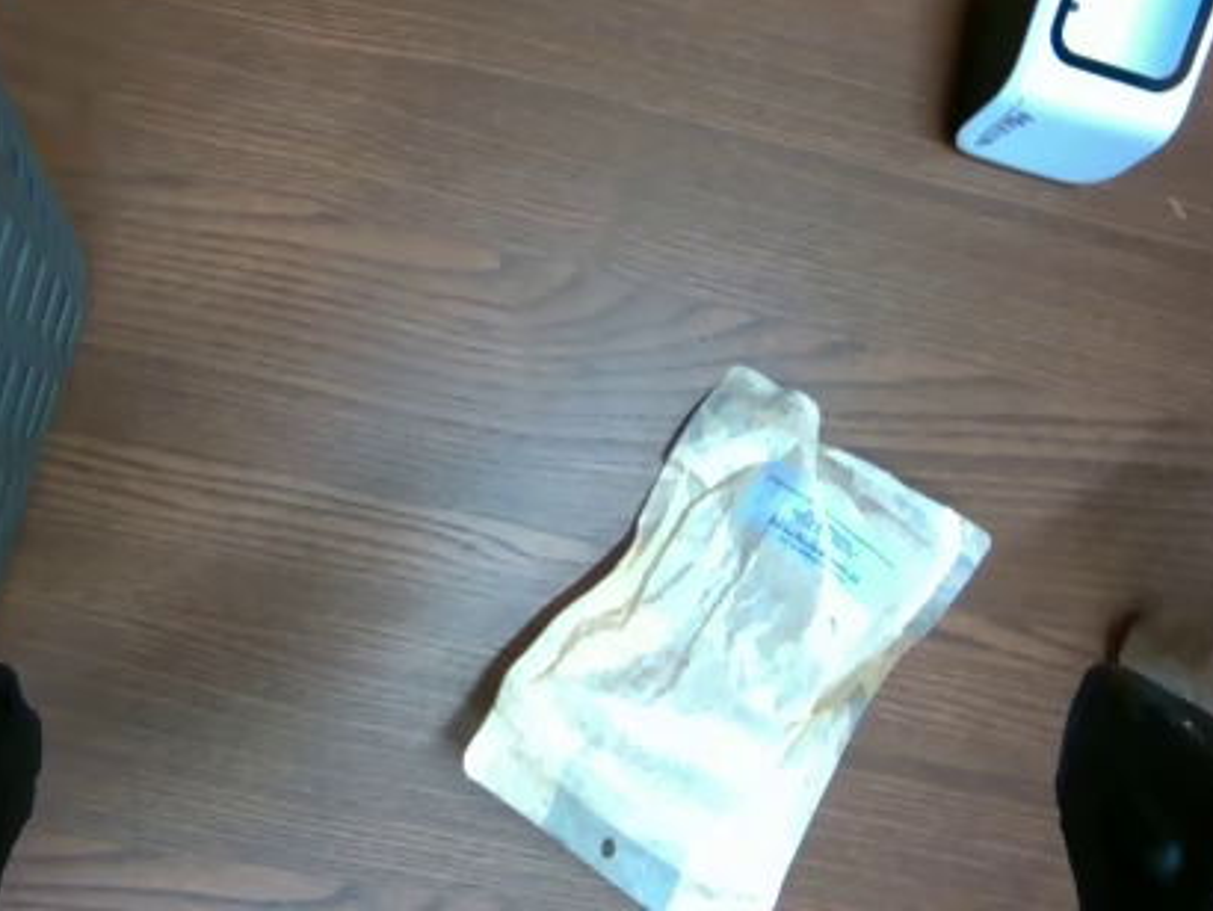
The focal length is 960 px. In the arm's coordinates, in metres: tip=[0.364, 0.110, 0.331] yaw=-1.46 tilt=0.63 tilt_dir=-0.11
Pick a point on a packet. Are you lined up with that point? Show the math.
Packet: pixel (681, 705)
Where the gripper would land if lowered vertically: (374, 575)
Error right in the image: about 0.132 m
Error up in the image: about -0.053 m
Image right, in the arm's axes = (cos(yaw), sin(yaw)) = (cos(-1.46), sin(-1.46)) = (0.111, -0.994)
Image up, in the arm's axes = (-sin(yaw), cos(yaw)) = (0.994, 0.111)
Move = error right * image right + error up * image up = 0.132 * (0.111, -0.994) + (-0.053) * (0.994, 0.111) = (-0.038, -0.137) m
Target = tip + move = (0.364, 0.110) + (-0.038, -0.137) = (0.326, -0.027) m
Length of the move = sqrt((-0.038)^2 + (-0.137)^2) = 0.142 m
Lined up (within 0.02 m)? 0.142 >= 0.02, so no
